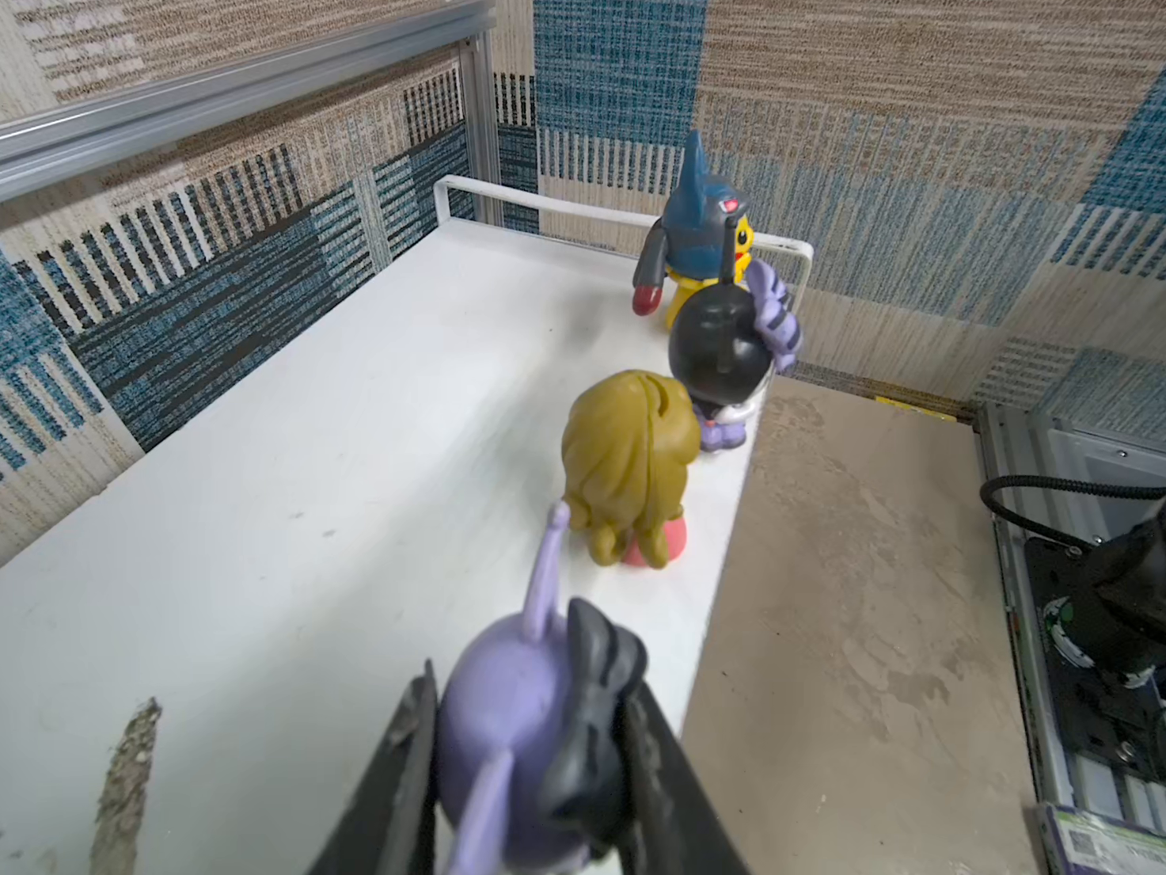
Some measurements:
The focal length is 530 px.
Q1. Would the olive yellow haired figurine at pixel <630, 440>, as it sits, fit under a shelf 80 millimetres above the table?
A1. yes

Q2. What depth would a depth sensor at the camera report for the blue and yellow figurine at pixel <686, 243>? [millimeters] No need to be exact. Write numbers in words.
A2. two hundred four millimetres

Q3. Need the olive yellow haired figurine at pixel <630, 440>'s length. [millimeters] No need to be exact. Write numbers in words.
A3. forty-nine millimetres

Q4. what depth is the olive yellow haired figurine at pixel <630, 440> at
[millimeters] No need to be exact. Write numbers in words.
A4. one hundred twenty-nine millimetres

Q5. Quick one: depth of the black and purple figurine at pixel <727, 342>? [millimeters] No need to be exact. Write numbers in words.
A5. one hundred fifty-four millimetres

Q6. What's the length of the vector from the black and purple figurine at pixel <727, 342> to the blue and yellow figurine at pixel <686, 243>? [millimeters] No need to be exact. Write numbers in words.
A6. sixty-five millimetres

